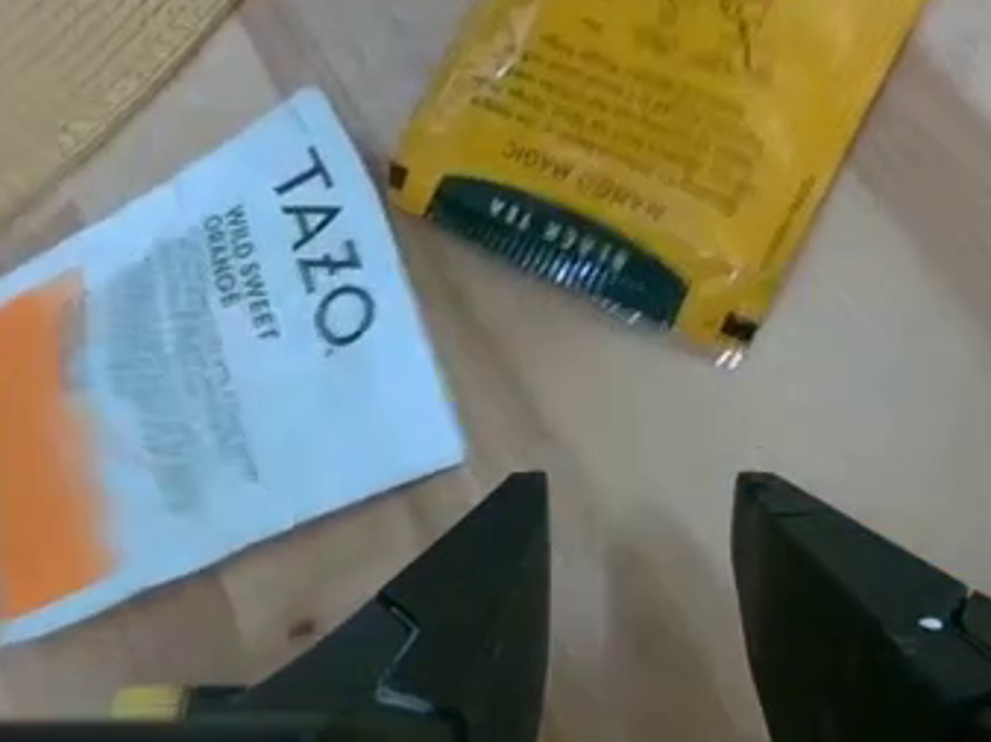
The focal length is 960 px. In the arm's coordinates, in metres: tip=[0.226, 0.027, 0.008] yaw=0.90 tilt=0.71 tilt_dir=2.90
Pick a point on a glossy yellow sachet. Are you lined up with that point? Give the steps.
Glossy yellow sachet: pixel (696, 13)
Going straight down, the gripper lands at: (699, 543)
Gap right in the picture: about 0.004 m
Gap up in the picture: about 0.077 m
Picture right, in the arm's axes = (cos(yaw), sin(yaw)) = (cos(0.90), sin(0.90)) = (0.622, 0.783)
Picture up, in the arm's axes = (-sin(yaw), cos(yaw)) = (-0.783, 0.622)
Move = gap right * picture right + gap up * picture up = 0.004 * (0.622, 0.783) + 0.077 * (-0.783, 0.622) = (-0.058, 0.051) m
New position = tip + move = (0.226, 0.027) + (-0.058, 0.051) = (0.168, 0.078) m
Distance to move = sqrt((-0.058)^2 + 0.051^2) = 0.077 m
Lined up (within 0.02 m)? 0.077 >= 0.02, so no
